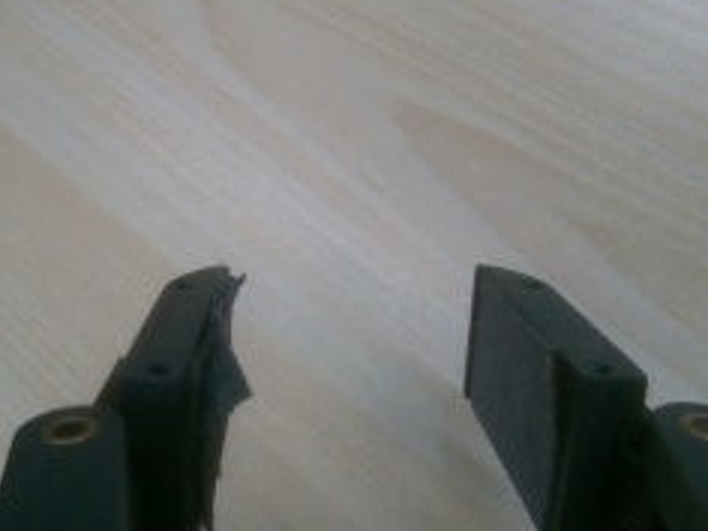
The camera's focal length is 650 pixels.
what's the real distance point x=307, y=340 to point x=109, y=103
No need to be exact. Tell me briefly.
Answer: Close to 3 inches.
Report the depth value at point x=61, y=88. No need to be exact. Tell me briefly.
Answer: Estimated at 7 inches.
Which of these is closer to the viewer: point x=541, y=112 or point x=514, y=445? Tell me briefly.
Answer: I'd say point x=514, y=445.
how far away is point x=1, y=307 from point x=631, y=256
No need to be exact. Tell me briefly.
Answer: Straight line: 6 inches.
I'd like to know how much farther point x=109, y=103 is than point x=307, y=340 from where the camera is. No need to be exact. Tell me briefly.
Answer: About 1 inch.
